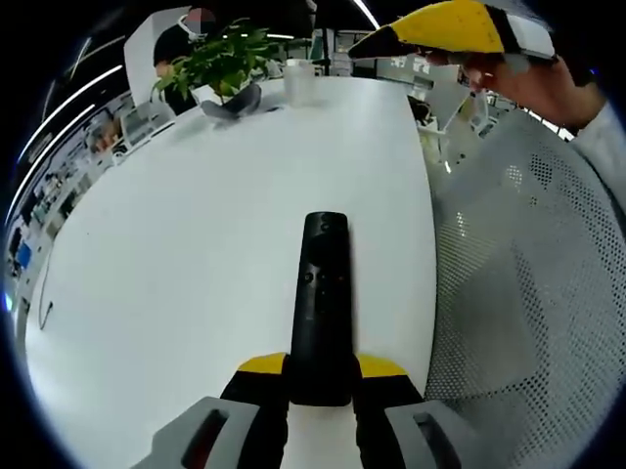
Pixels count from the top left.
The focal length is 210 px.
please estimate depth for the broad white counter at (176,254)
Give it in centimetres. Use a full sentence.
The range from the camera to the broad white counter at (176,254) is 17.7 centimetres.

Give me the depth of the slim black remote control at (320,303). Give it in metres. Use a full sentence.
The slim black remote control at (320,303) appears at a camera distance of 0.120 metres.

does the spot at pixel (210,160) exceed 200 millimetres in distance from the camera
Yes.

